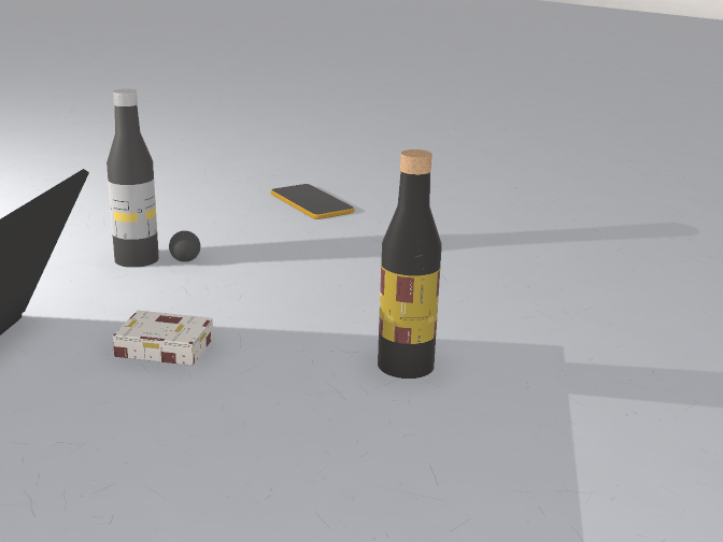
<question>Judging from the image, how far is point (388, 198) from the bottle located at (131, 187), in cm? No need to be exact.</question>
<answer>49 cm</answer>
<question>Is the ball located at (184, 246) nearer the camera than the phone located at (312, 201) is?</question>
<answer>yes</answer>
<question>How far does point (3, 248) sit from the phone located at (312, 201), in cm? No need to be exact.</question>
<answer>68 cm</answer>
